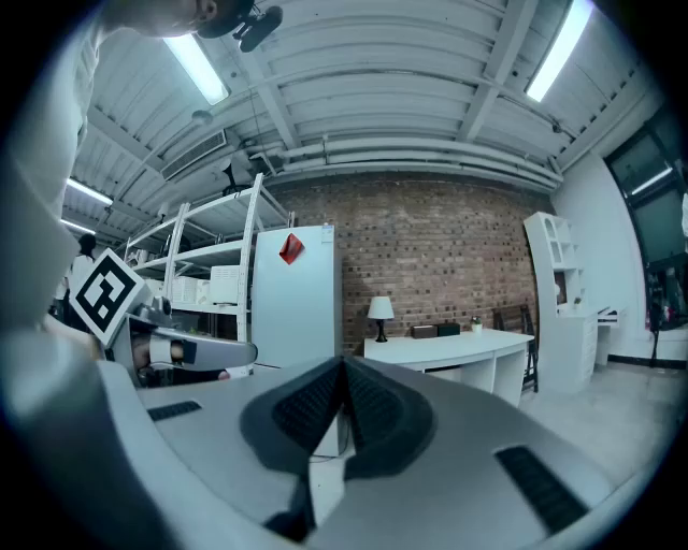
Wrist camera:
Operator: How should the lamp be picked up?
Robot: Grip it gently by its base or stem and keep it upright, so the shade isn't crushed.
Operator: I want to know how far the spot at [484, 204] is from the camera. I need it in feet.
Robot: The spot at [484, 204] sits about 4.9 ft away.
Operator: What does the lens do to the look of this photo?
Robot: Strong fisheye distortion with dark corners
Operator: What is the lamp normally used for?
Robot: Giving light
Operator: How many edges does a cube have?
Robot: A cube has twelve edges.
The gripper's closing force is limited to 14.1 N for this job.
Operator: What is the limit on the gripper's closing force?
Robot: The closing force is limited to 14.1 N.
